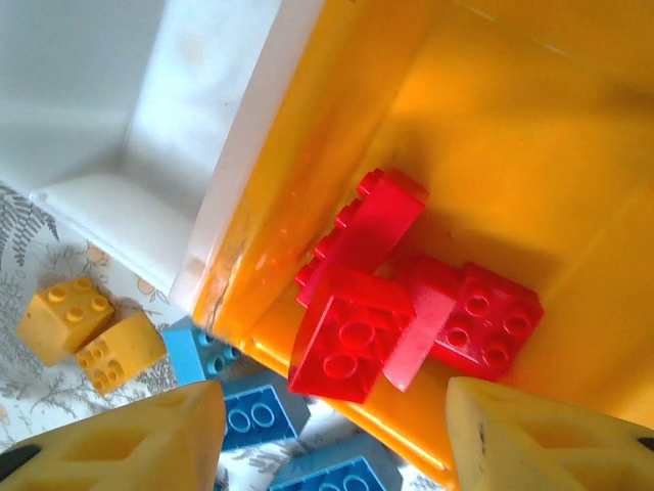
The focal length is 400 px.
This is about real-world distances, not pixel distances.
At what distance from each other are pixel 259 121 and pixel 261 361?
10.4cm

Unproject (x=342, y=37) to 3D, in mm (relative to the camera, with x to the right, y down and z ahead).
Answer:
(3, -51, 98)

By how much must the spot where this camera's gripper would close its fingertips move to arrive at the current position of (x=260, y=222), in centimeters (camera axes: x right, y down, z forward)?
(-2.2, -4.2, 2.5)

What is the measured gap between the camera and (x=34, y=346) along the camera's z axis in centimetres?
23.7

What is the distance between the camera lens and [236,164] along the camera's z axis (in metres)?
0.11

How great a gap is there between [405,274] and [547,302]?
0.06m

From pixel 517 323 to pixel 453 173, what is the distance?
0.07 metres

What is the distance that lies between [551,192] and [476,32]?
0.07m

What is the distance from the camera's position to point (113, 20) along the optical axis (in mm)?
169

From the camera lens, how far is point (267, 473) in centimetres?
24.4

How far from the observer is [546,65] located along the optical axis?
0.483ft

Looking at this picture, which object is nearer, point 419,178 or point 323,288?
point 323,288

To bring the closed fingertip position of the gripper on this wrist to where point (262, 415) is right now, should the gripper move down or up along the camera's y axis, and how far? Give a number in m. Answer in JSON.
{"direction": "down", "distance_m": 0.053}

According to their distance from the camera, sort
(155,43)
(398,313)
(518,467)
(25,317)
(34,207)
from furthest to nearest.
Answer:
(34,207)
(25,317)
(155,43)
(398,313)
(518,467)

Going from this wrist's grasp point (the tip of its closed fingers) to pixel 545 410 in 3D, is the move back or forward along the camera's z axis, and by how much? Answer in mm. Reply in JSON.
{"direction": "back", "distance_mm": 21}

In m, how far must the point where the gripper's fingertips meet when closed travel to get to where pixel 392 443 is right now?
0.08

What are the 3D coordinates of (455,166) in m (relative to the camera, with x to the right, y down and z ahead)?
(0.052, -0.033, 0.165)

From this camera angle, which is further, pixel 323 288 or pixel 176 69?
pixel 176 69

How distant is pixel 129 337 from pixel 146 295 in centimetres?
2.6

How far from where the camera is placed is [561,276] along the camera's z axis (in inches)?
6.40

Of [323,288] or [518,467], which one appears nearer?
[518,467]

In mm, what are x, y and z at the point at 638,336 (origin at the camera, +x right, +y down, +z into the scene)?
(123, 36, 157)

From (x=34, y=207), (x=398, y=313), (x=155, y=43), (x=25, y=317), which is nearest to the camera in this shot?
(x=398, y=313)

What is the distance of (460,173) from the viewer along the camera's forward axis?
0.542 feet

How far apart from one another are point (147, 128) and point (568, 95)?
7.67 inches

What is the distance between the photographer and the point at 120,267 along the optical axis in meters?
0.24

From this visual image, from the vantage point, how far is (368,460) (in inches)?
7.49
